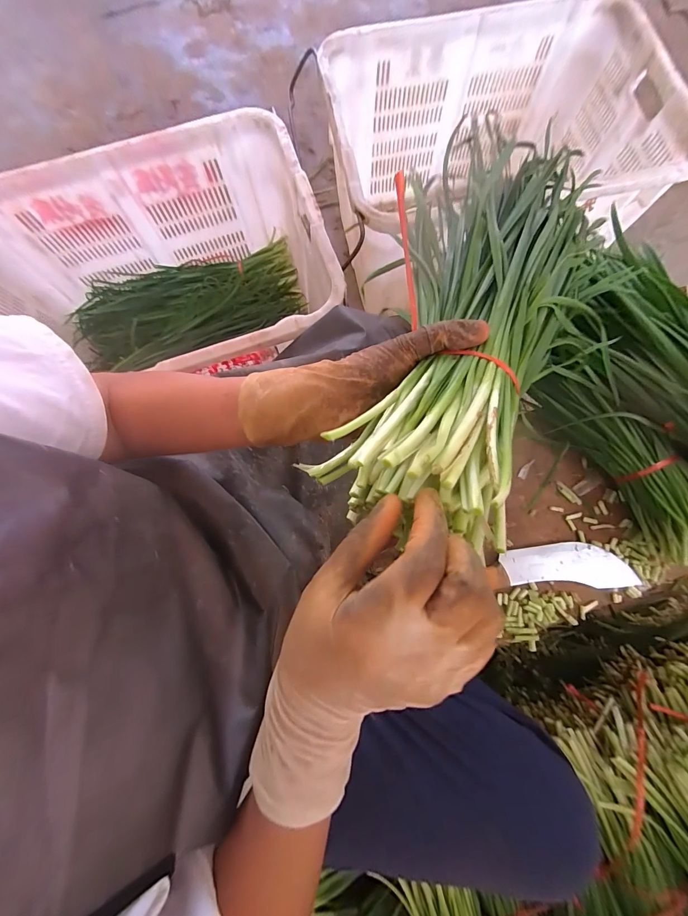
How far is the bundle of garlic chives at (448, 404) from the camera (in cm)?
27.7
